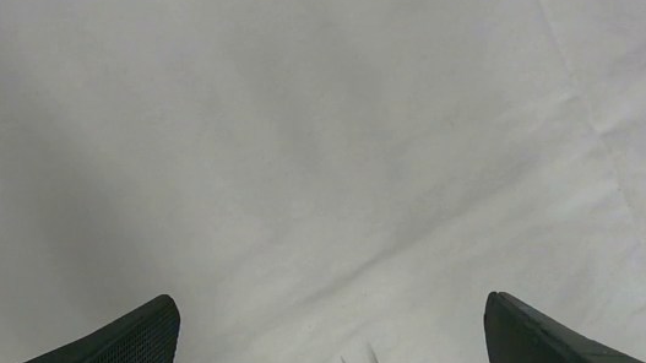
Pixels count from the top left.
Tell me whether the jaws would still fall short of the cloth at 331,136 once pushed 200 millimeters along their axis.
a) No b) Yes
a) No
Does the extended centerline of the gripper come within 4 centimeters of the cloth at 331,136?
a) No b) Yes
a) No
